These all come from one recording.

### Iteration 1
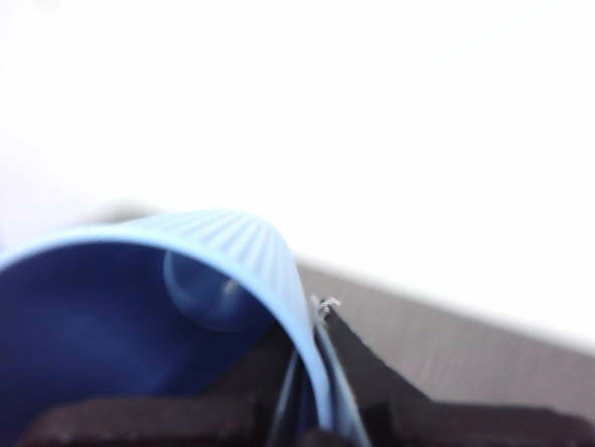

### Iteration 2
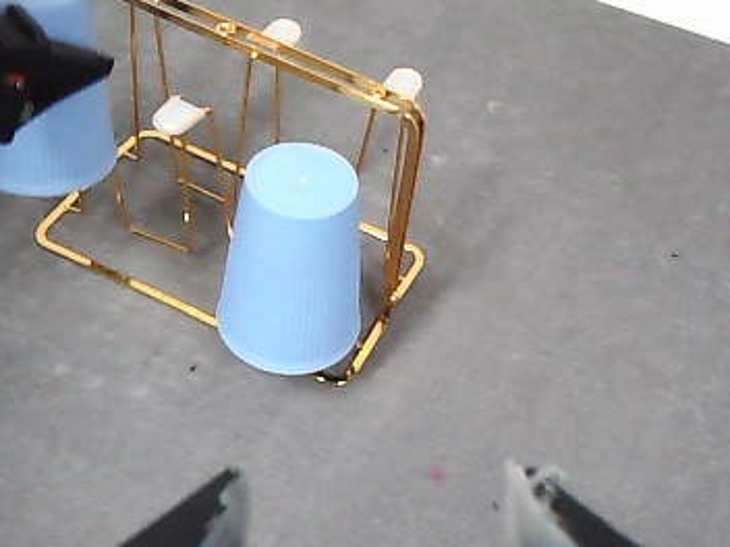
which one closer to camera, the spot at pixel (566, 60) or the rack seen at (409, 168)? rack seen at (409, 168)
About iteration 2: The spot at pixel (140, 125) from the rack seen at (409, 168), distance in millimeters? 263
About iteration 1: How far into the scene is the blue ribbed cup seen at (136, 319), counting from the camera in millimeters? 181
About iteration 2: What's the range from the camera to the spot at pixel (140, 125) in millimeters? 679
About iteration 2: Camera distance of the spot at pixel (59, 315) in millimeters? 568
